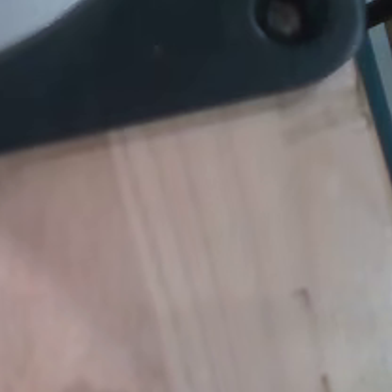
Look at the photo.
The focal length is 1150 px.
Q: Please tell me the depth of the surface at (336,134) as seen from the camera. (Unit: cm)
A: 19.3 centimeters
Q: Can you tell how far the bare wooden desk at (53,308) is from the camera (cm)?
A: 18.1 centimeters
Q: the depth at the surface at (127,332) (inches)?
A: 7.2 inches
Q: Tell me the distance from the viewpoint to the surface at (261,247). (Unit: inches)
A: 7.4 inches
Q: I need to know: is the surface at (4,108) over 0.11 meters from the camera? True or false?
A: true
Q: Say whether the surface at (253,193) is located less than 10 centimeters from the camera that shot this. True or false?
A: false
